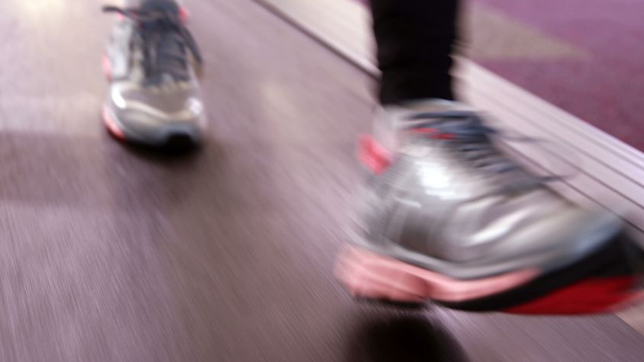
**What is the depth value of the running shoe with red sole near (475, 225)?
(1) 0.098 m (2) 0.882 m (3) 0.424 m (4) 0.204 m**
2

